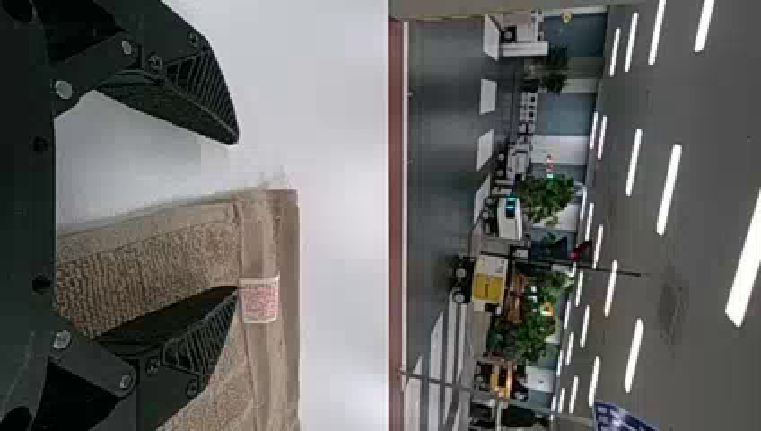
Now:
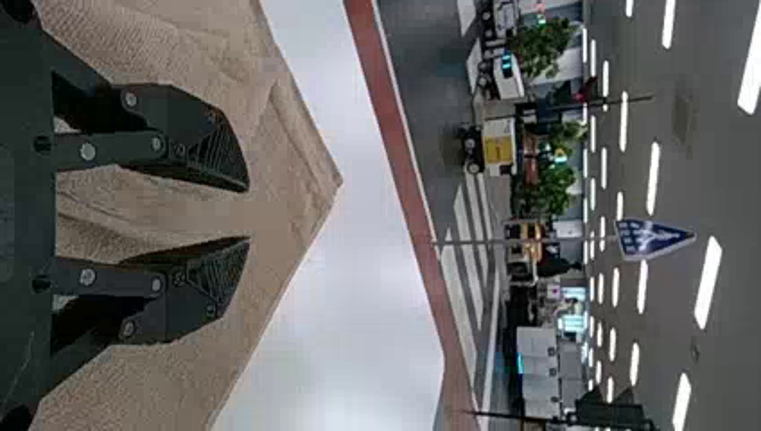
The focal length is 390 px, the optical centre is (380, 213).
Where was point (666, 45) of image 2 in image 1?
[660, 231]
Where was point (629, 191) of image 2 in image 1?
[607, 359]
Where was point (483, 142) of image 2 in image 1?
[474, 275]
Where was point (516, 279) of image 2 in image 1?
[477, 423]
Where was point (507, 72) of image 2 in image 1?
[509, 213]
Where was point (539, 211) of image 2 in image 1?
[514, 351]
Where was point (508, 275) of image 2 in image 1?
[470, 417]
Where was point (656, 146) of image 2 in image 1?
[639, 323]
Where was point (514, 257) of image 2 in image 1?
[480, 397]
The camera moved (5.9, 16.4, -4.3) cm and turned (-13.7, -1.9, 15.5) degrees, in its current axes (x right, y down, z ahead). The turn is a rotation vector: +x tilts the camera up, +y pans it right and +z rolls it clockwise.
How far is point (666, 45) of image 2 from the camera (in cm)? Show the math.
Same point in image 1: (660, 231)
Lens distortion: small
Corrected for the turn = (660, 231) rotated by (13.7, 1.9, -15.5) degrees = (674, 54)
Disparity in y = 54 − 45 = 9 px, too small to triangulate
Estimated depth ≈ 515.0 cm
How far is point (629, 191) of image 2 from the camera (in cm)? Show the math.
Same point in image 1: (607, 359)
Lens distortion: small
Corrected for the turn = (607, 359) rotated by (13.7, 1.9, -15.5) degrees = (633, 198)
Disparity in y = 198 − 191 = 7 px, too small to triangulate
Estimated depth ≈ 797.9 cm
